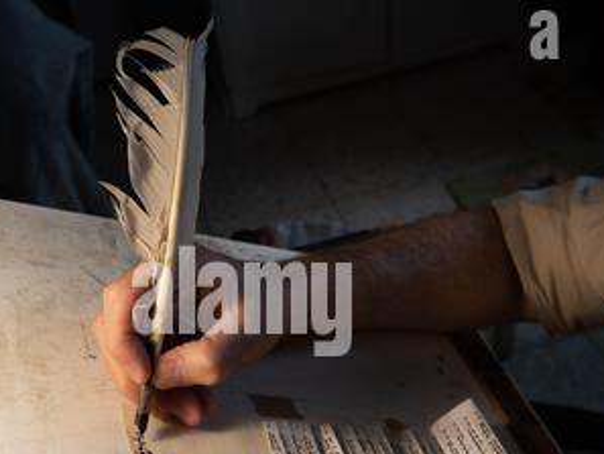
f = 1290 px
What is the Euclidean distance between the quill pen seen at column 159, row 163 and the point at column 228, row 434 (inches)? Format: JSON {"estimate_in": 6.8}
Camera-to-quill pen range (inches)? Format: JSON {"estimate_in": 31.4}
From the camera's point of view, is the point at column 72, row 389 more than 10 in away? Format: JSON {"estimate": true}
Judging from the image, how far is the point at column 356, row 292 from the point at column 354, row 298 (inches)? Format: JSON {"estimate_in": 0.2}
